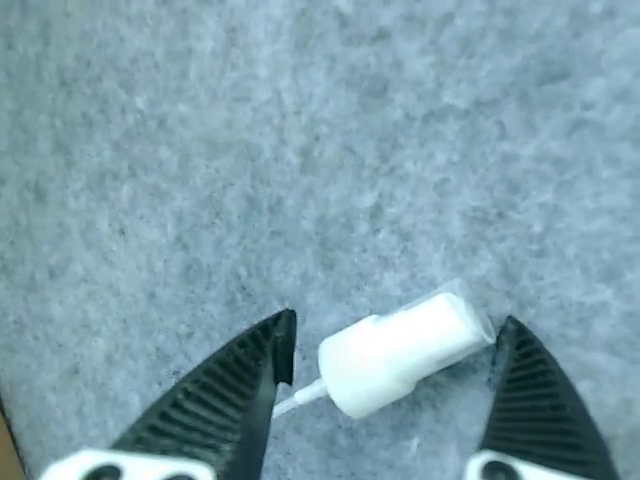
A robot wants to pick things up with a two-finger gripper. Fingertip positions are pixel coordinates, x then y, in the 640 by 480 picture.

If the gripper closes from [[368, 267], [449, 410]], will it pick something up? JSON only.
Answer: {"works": true}

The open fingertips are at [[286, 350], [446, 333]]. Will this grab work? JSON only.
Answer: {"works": false, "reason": "finger_hits_object"}

